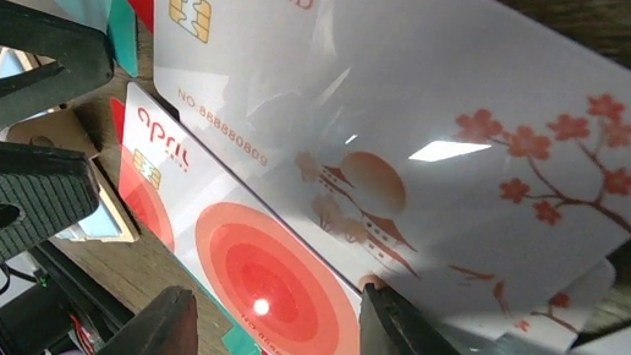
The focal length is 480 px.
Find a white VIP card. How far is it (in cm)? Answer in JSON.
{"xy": [333, 67], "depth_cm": 7.3}
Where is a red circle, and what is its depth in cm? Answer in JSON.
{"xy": [252, 258], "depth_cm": 11.9}
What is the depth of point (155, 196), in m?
0.14
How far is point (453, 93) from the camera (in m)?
0.06
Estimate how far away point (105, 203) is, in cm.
21.5
